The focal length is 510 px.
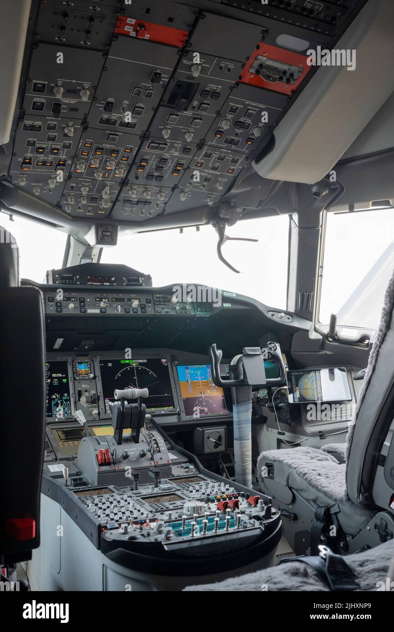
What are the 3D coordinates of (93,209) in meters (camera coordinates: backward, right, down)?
(-3.23, -0.66, -0.67)

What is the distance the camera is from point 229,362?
352cm

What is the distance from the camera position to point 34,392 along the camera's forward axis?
114 centimetres

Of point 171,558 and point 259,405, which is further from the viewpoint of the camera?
point 259,405

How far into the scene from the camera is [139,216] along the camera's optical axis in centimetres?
341

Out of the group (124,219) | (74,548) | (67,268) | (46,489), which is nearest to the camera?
(74,548)

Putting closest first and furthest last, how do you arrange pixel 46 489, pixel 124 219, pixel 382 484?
pixel 382 484
pixel 46 489
pixel 124 219

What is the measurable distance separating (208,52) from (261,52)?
27cm

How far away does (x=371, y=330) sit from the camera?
3.43 m

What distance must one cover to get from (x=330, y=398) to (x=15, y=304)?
247 cm

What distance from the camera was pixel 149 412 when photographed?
10.1 feet

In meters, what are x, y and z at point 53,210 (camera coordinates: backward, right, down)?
(-3.16, -0.89, -0.65)

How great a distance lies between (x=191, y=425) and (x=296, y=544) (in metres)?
1.26

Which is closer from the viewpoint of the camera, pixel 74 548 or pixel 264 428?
pixel 74 548

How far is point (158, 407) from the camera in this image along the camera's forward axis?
123 inches

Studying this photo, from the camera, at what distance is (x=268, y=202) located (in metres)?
3.69

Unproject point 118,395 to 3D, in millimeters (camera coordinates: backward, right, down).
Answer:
(-2398, -366, 373)

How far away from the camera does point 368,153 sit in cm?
321

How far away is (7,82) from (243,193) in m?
1.72

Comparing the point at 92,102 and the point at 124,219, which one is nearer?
the point at 92,102

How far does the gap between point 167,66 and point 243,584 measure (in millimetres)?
2211

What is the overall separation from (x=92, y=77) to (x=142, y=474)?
6.14 feet

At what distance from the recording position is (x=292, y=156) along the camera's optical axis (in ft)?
9.49
